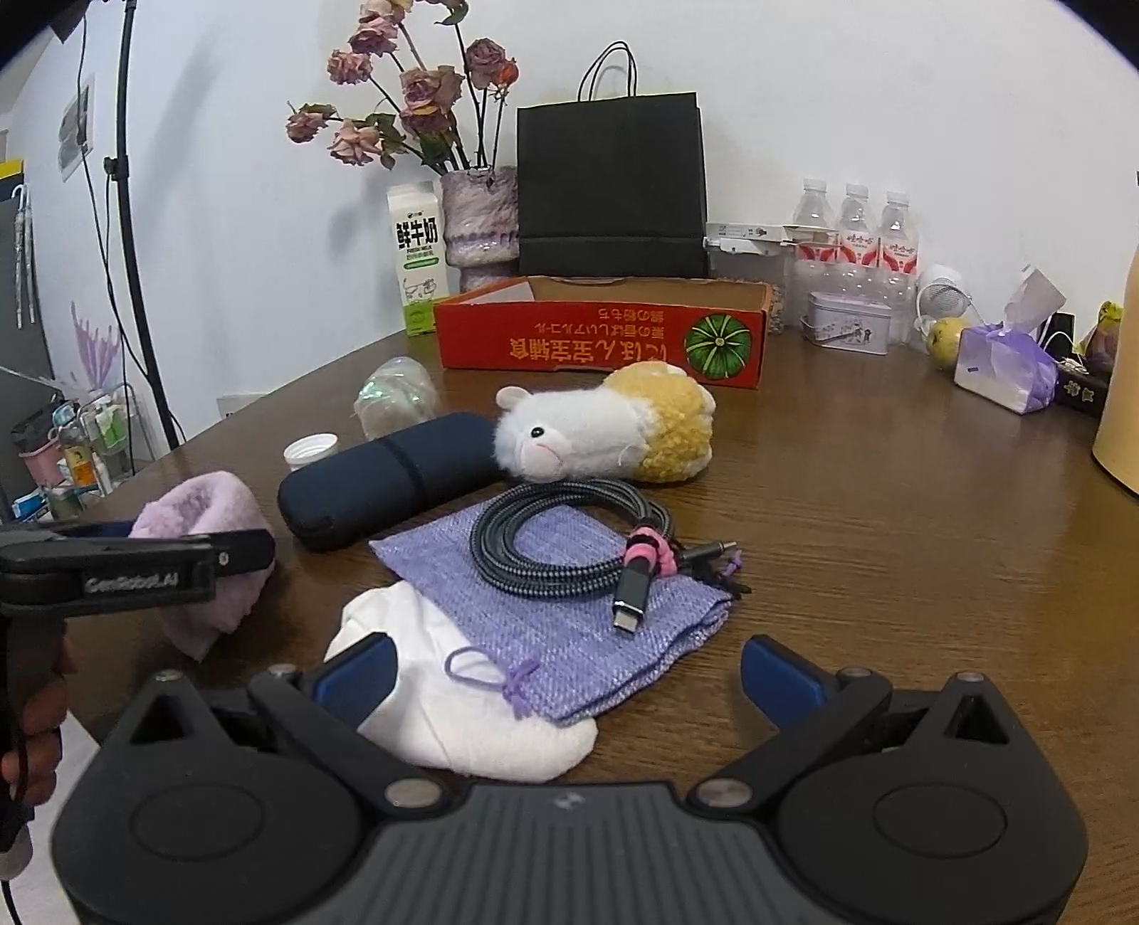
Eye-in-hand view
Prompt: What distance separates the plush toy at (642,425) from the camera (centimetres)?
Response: 27.0 cm.

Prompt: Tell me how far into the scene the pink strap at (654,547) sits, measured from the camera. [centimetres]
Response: 21.0 cm.

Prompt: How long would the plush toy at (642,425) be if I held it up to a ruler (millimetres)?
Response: 116 mm.

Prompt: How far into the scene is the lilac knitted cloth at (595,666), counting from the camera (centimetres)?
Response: 17.1 cm.

